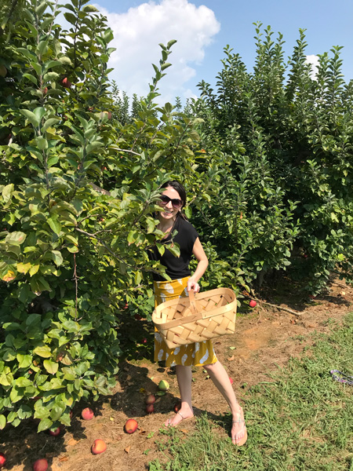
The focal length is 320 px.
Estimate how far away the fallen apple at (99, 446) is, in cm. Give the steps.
Endpoints: (98, 438), (98, 454)
Actual size ≈ 12.0 cm
Size in pixels = 454 - 438 = 16 px
Distance from the camera = focal length · actual size / size in pixels = 320 · 12.0 / 16 = 240.0 cm
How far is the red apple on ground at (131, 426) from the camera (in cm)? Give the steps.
Endpoints: (131, 418), (131, 433)
Actual size ≈ 12.6 cm
Size in pixels = 433 - 418 = 15 px
Distance from the camera = focal length · actual size / size in pixels = 320 · 12.6 / 15 = 268.8 cm
